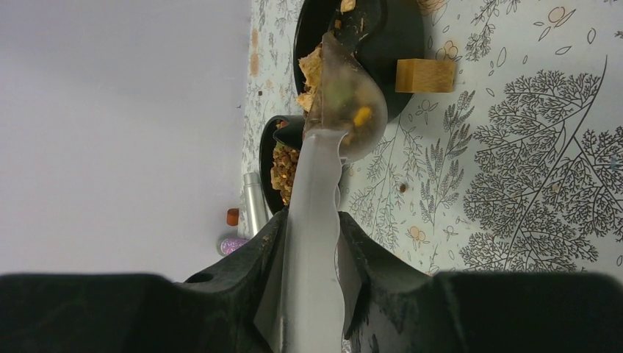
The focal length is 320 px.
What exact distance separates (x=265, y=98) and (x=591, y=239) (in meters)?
0.440

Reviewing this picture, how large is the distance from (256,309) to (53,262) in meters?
0.710

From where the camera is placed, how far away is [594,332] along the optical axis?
0.030m

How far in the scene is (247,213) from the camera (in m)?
0.562

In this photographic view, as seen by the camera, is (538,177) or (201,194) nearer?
(538,177)

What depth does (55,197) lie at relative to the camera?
1.732 ft

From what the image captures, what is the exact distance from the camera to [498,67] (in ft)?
0.642

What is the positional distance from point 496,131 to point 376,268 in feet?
0.546

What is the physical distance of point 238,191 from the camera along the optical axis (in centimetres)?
71.2

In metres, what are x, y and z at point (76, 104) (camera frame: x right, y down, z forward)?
(-0.361, -0.114, 0.476)

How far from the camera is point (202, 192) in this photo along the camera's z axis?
2.186 feet

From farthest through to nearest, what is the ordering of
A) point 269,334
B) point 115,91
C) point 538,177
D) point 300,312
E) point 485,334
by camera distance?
point 115,91 → point 538,177 → point 300,312 → point 269,334 → point 485,334

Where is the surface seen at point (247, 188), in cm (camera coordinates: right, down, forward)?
(-11.7, 1.5, 56.0)

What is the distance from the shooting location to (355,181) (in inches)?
13.16

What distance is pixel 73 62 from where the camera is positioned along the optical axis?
450 mm

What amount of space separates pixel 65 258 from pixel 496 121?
28.57 inches

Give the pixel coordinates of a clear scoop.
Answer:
(344,103)

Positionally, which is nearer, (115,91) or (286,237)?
(286,237)
